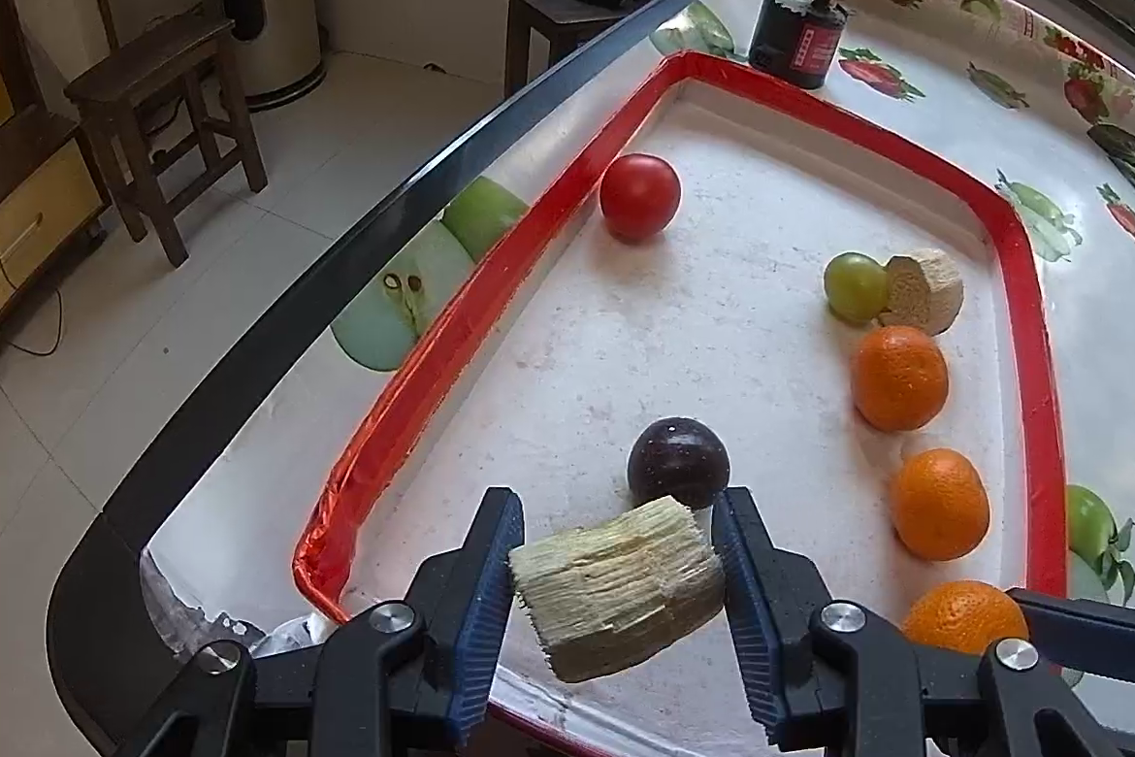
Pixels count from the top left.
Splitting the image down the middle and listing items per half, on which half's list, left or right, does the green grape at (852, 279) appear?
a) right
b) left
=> a
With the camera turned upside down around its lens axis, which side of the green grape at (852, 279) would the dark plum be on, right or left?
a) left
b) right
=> b
